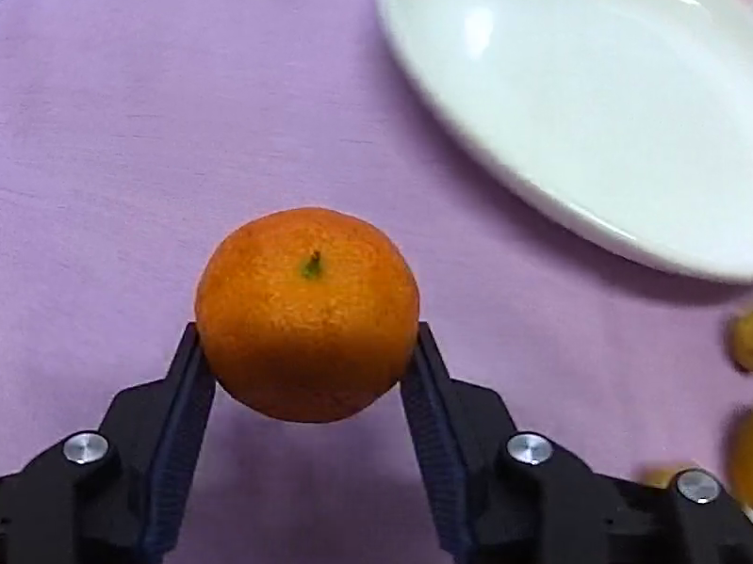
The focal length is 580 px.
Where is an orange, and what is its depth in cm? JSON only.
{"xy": [305, 306], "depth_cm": 10.0}
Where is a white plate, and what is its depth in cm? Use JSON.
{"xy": [635, 102], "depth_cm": 24.4}
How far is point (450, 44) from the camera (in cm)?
25.1
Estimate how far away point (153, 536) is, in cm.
6.8
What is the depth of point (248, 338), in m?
0.10
